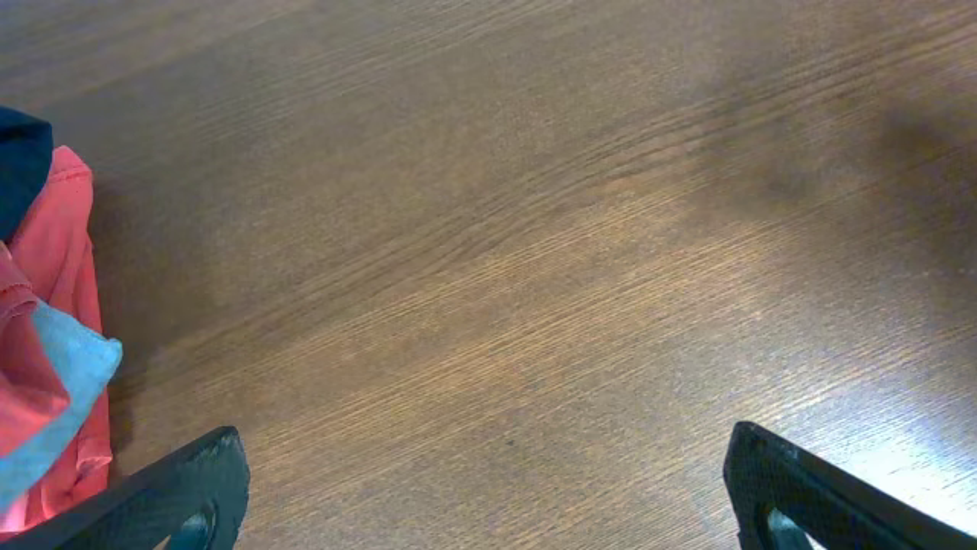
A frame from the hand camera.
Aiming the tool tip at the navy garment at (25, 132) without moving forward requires 22 centimetres left and 3 centimetres up.
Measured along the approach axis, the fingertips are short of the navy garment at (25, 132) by 17 centimetres.
